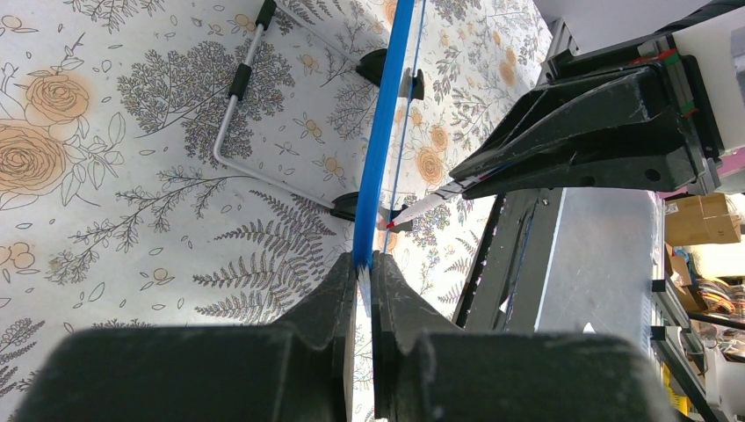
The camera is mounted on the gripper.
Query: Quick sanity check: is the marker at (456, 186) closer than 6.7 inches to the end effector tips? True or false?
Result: True.
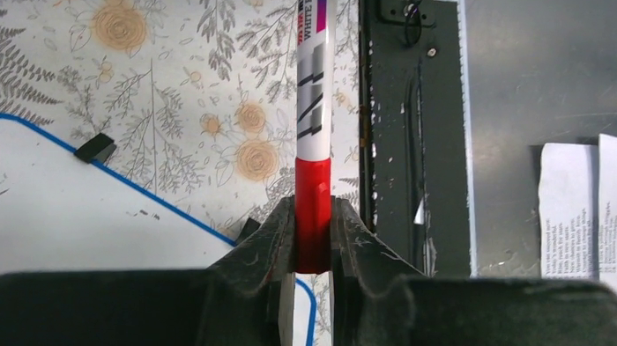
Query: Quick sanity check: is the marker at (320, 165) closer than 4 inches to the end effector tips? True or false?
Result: True.
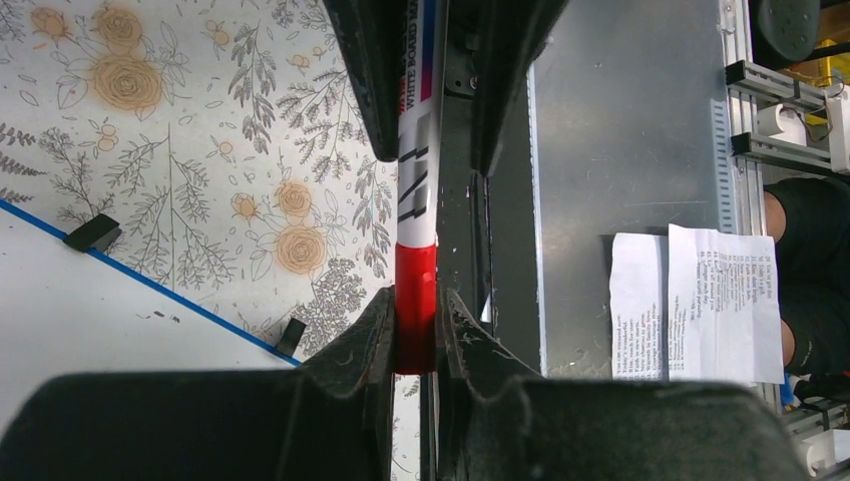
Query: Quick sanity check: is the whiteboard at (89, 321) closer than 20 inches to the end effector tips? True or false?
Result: True.
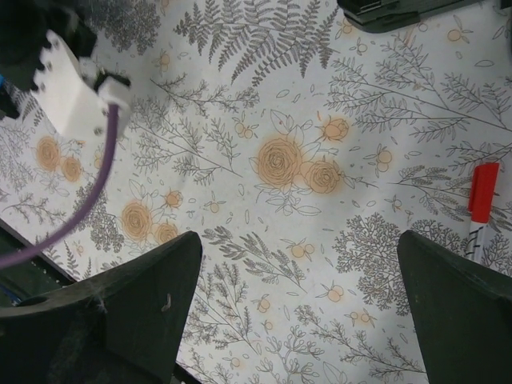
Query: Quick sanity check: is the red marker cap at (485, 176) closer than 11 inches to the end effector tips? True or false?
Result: True.
